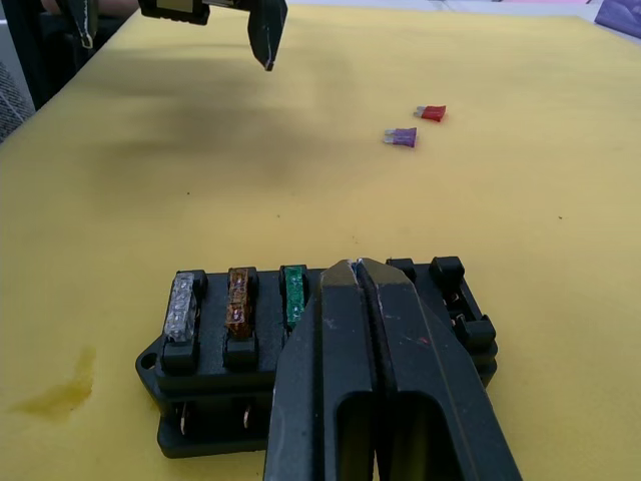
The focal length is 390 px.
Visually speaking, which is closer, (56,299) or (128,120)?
(56,299)

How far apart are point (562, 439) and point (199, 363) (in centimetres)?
10.1

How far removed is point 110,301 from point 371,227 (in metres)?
0.104

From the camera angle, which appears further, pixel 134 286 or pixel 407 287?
pixel 134 286

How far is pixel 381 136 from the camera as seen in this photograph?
23.2 cm

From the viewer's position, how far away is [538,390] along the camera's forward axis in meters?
0.119

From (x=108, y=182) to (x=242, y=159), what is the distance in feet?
0.213

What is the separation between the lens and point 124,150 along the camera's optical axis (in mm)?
209

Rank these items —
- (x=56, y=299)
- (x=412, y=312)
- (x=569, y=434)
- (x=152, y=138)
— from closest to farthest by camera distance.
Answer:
(x=412, y=312), (x=569, y=434), (x=56, y=299), (x=152, y=138)

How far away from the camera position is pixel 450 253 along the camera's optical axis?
6.32 inches

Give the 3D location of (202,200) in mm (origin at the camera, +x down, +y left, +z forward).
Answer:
(-15, 54, 180)

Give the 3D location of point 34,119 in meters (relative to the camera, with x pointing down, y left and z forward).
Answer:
(-0.068, 0.170, 0.233)

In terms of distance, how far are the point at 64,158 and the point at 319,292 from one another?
0.185 m

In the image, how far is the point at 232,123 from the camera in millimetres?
235

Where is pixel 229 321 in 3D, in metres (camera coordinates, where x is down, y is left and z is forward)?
(0.023, 0.025, 0.106)

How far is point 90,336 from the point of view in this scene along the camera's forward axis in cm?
12.7

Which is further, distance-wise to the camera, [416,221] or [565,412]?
[416,221]

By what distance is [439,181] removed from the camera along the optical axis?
19.9cm

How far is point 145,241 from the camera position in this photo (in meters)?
0.159

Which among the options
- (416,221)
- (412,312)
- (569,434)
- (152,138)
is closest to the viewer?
(412,312)

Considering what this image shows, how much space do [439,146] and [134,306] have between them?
17.5 centimetres

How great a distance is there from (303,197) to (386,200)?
3.8cm

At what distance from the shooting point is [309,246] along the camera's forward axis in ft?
0.530
